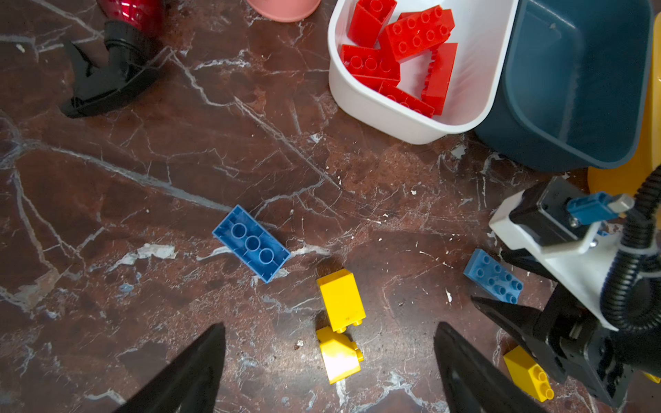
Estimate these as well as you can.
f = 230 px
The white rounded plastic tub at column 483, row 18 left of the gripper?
No.
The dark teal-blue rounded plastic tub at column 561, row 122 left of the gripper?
No.
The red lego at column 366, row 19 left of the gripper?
No.
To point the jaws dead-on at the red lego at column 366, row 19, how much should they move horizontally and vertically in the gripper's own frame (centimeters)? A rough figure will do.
4 cm to the right and 14 cm up.
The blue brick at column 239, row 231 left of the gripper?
Yes.
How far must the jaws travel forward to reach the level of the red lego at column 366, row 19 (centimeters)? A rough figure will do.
22 cm.
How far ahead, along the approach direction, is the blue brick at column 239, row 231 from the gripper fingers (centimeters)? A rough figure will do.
11 cm.
